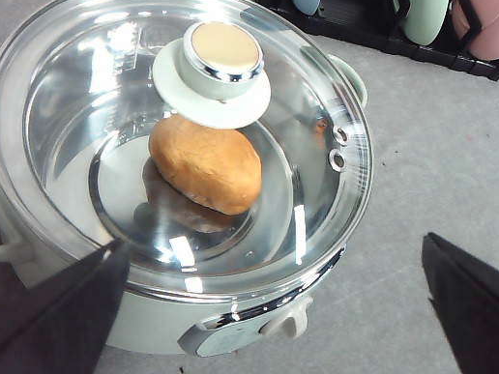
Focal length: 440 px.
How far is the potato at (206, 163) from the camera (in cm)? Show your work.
True size ≈ 8.8 cm
Opposite edges: (149, 145), (261, 182)
Size in pixels = √((261 - 149)² + (182 - 145)²) = 118 px
Depth = focal length × true size / size in pixels = 440 × 8.8 / 118 = 32.8 cm
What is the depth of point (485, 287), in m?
0.094
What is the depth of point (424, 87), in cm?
62.6
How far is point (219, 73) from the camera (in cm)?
23.5
